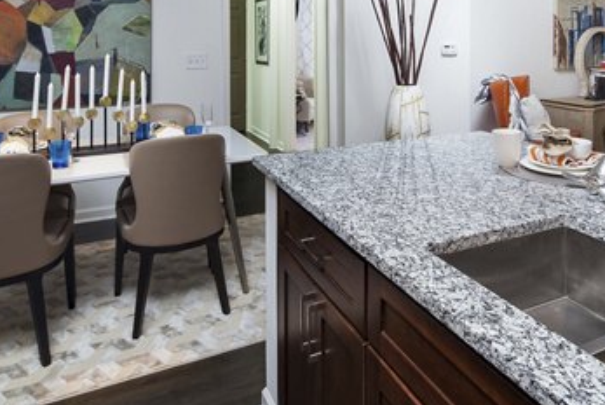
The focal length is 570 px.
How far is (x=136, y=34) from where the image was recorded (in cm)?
412

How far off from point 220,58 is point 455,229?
3.59 m

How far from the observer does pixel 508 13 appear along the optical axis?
4517 millimetres

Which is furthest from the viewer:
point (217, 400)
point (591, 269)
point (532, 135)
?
point (217, 400)

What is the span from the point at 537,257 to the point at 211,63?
361cm

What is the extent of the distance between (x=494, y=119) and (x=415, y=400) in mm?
3976

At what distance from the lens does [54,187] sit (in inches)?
113

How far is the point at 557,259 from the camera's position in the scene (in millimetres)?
1189

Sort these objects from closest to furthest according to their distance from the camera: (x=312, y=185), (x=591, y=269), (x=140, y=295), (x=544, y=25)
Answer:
(x=591, y=269), (x=312, y=185), (x=140, y=295), (x=544, y=25)

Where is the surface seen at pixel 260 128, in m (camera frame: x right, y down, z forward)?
(-0.53, -0.99, 7.68)

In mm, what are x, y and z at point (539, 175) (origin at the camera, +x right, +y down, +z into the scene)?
(667, -76, 1548)

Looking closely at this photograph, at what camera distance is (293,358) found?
5.16ft

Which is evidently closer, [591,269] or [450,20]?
[591,269]

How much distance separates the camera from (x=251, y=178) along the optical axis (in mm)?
5556

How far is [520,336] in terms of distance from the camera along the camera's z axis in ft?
2.33

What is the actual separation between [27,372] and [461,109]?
3410mm

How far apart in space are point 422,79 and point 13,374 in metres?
3.41

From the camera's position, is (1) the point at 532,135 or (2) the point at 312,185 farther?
(1) the point at 532,135

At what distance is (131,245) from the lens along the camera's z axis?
258cm

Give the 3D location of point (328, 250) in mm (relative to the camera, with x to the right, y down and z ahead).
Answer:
(61, 105, 1270)

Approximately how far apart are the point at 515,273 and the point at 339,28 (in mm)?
3902

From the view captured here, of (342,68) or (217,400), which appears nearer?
(217,400)

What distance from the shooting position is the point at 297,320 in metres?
1.53
